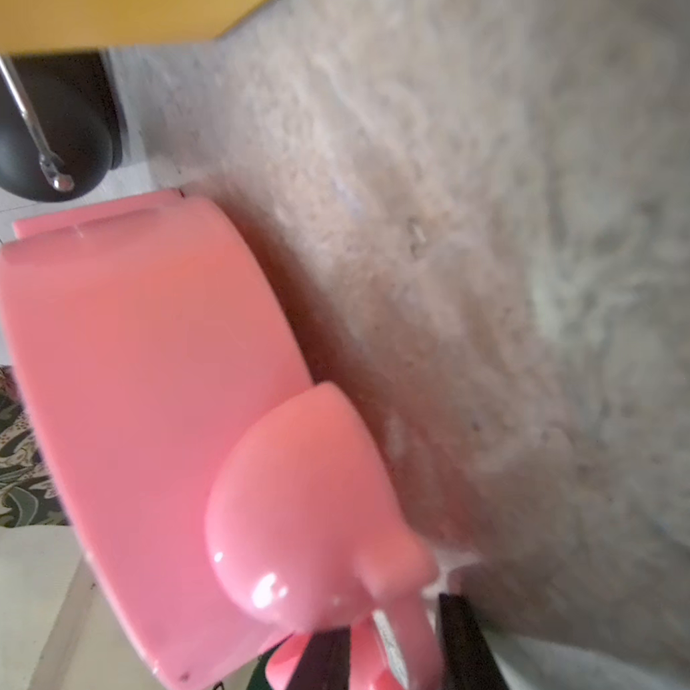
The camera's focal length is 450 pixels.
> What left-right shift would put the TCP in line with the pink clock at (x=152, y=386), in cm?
left 4.2 cm
